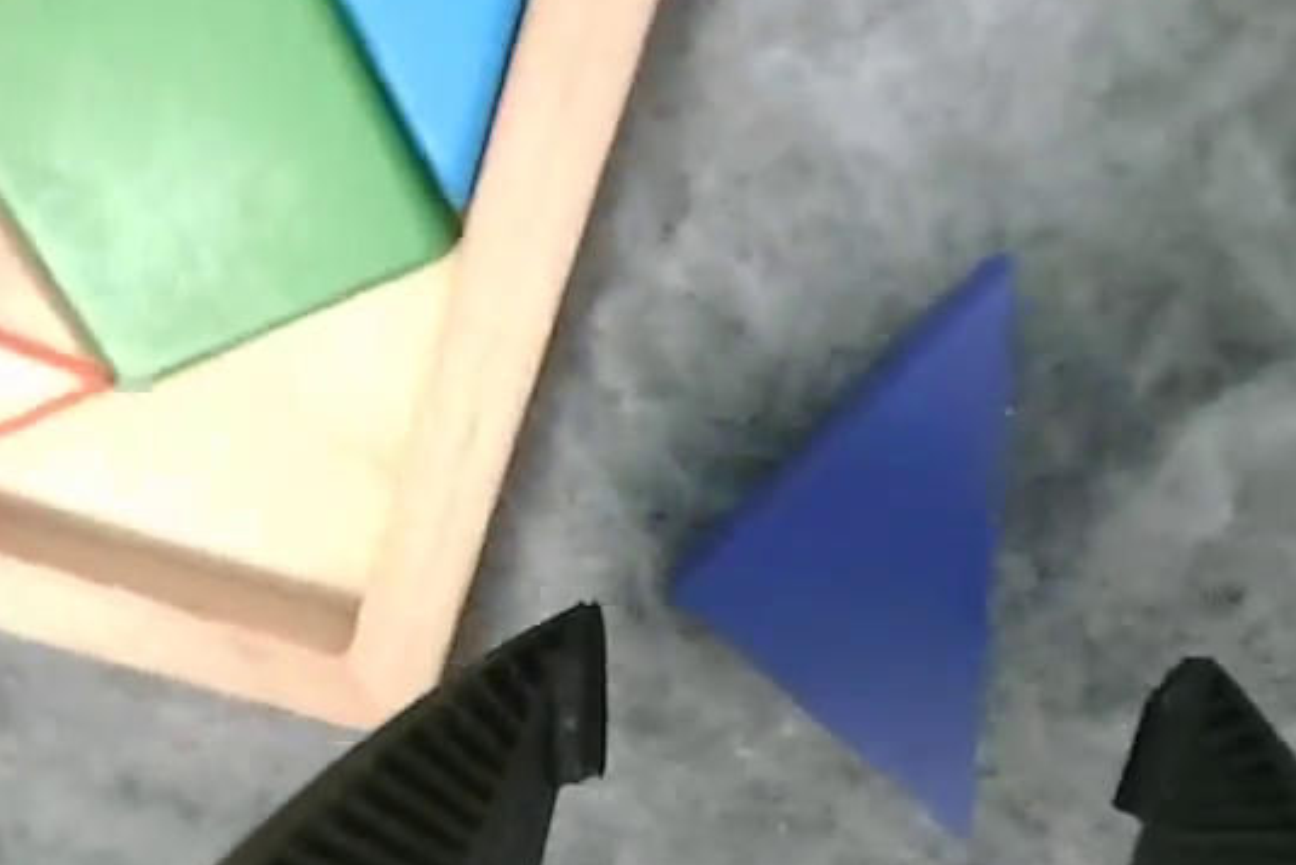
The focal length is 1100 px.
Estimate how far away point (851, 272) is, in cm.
11.3
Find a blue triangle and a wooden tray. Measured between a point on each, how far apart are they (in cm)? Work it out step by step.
Blue triangle: at (846, 577), depth ≈ 11.8 cm
Wooden tray: at (255, 529), depth ≈ 12.2 cm
Gap in the image plane ≈ 6.5 cm
Depth gap = 12.2 - 11.8 = 0.4 cm
Distance = √(gap in the image plane² + depth gap²) = √(6.5² + 0.4²) = 6.5 cm
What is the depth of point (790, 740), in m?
0.135
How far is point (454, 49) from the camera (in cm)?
9.6
